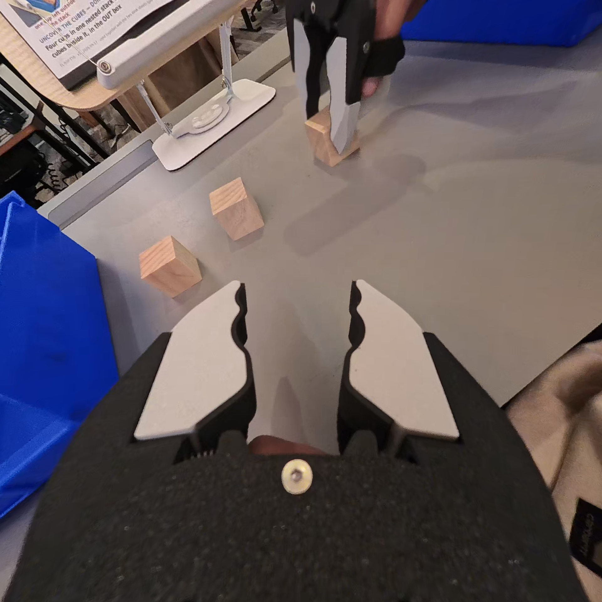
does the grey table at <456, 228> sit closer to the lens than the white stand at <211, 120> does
yes
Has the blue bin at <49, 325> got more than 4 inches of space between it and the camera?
yes
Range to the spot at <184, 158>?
~16.3 inches
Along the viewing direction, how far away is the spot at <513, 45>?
~10.8 inches
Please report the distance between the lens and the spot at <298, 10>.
~8.2 inches
